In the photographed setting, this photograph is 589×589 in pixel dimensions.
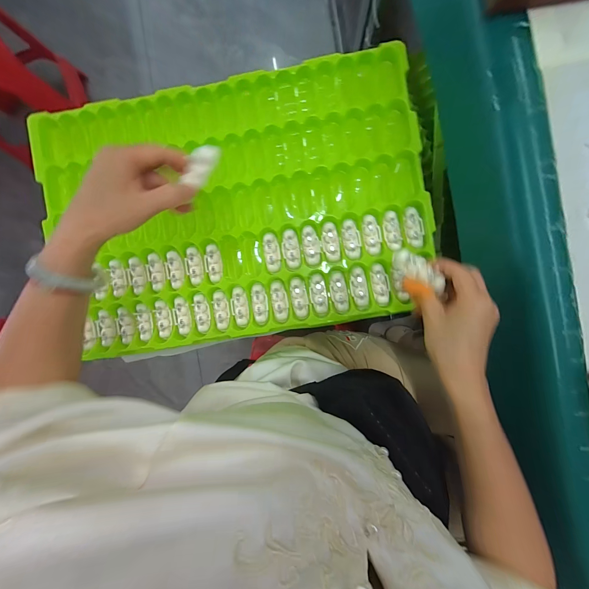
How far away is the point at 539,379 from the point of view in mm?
298

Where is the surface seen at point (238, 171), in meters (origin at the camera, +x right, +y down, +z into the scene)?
(-0.090, -0.197, 0.442)

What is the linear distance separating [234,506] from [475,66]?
478 mm

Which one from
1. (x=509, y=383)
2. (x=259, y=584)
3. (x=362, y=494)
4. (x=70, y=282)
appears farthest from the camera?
(x=509, y=383)

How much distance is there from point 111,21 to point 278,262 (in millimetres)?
1608

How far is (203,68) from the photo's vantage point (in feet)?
3.952

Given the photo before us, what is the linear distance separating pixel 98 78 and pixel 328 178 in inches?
54.80

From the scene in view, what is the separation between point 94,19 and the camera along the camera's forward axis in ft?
4.061

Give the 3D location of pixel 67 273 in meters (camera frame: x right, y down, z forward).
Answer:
(-0.205, -0.019, 0.249)

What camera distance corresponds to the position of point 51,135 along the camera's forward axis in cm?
43.7

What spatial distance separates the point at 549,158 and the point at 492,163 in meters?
0.049

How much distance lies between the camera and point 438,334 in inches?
10.76

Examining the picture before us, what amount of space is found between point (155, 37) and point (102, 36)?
23.1 centimetres

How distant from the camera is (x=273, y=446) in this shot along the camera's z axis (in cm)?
18.6

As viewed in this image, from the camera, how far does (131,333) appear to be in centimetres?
43.9

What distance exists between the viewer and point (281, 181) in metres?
0.423

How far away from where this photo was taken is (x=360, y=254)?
421 millimetres

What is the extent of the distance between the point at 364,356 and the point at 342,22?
3.973 feet

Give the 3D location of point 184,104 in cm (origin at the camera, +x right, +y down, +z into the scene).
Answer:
(-17.2, -29.9, 43.4)

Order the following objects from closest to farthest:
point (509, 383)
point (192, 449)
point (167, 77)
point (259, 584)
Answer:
point (259, 584), point (192, 449), point (509, 383), point (167, 77)

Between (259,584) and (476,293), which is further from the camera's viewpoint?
(476,293)

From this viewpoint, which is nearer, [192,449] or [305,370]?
[192,449]

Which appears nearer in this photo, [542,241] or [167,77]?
[542,241]
